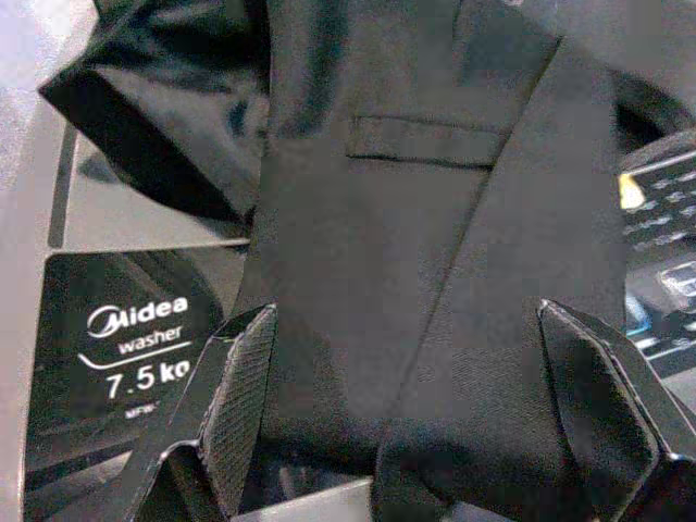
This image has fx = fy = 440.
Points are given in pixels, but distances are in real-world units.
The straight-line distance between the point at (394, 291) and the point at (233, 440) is 2 inches.
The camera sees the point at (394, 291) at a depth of 5 inches.
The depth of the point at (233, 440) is 3 inches.
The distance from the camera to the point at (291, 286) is 5 inches.
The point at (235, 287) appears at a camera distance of 6 inches.
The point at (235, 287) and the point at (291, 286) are 1 inch apart.
